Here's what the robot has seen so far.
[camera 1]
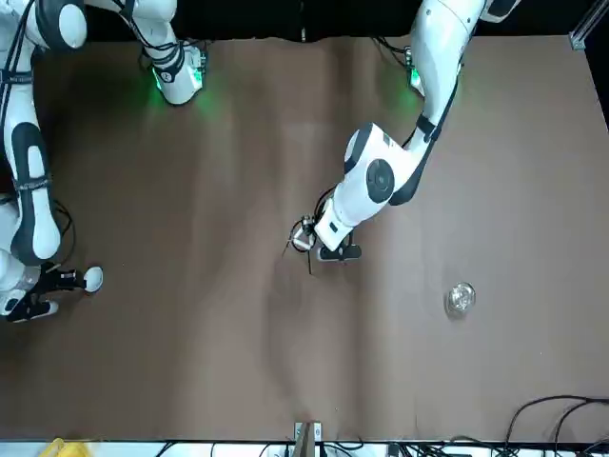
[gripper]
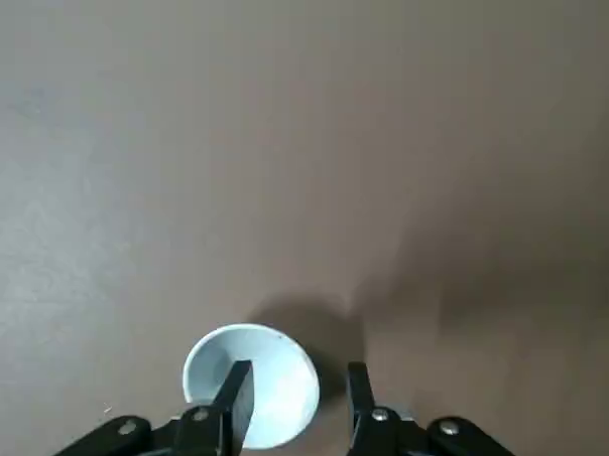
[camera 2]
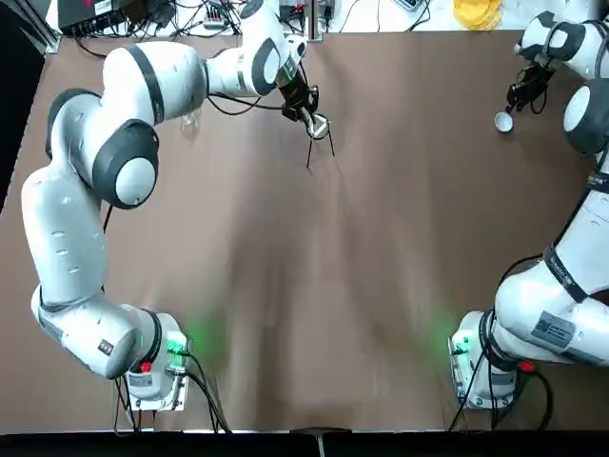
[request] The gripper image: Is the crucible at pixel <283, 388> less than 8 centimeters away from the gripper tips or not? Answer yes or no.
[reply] yes
